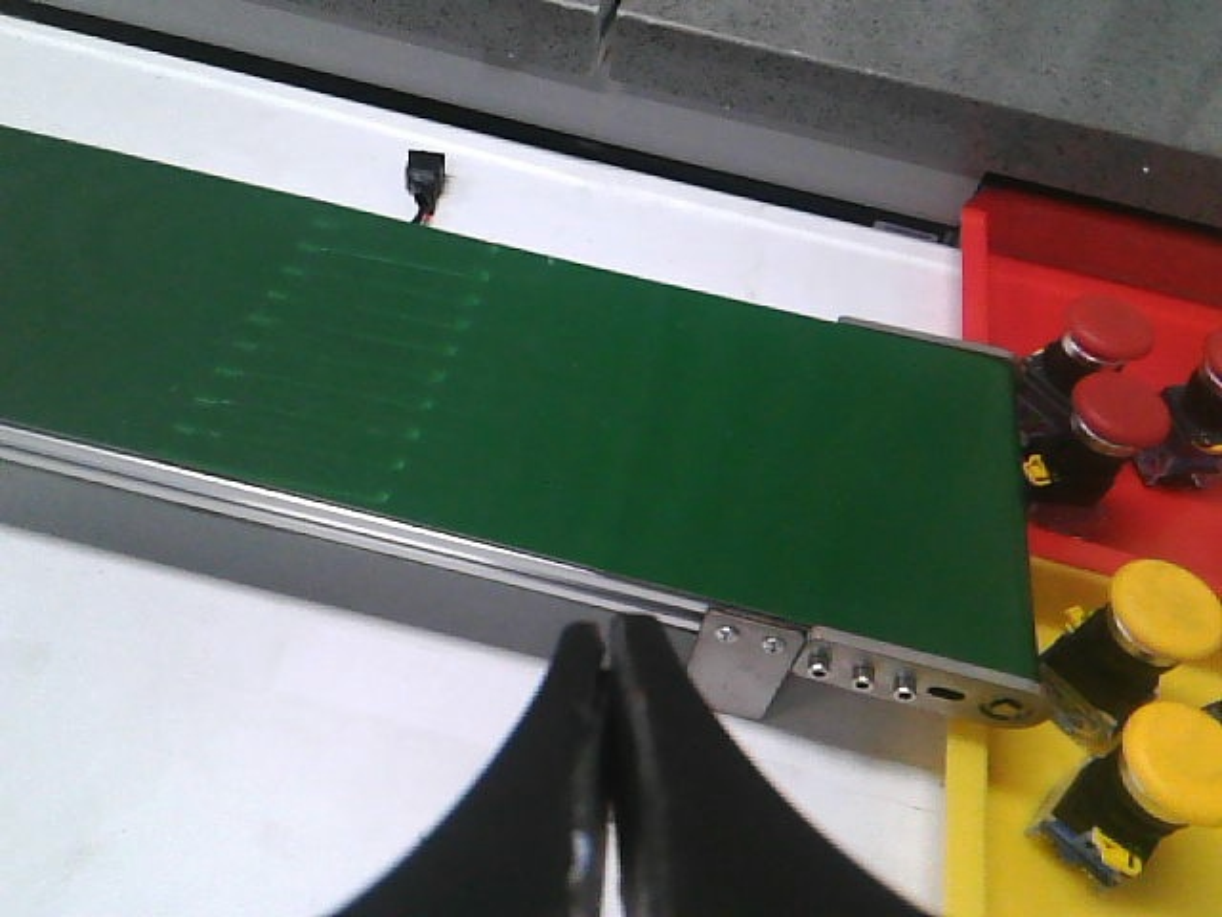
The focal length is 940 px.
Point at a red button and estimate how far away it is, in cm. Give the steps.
Pixel: (1110, 329)
Edge pixels: (1068, 329), (1152, 329)
Apparent size = 1152 - 1068 = 84 px
Actual size ~ 3.6 cm
Distance from the camera = focal length * actual size / apparent size = 940 * 3.6 / 84 = 40.3 cm
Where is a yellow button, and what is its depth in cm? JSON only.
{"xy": [1165, 606], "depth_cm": 31.6}
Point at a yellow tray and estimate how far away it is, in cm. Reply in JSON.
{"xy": [1003, 874], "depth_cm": 33.0}
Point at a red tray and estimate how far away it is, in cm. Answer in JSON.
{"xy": [1037, 253], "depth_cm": 54.0}
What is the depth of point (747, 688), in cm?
33.9
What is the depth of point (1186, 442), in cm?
42.4
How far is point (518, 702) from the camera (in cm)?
35.3
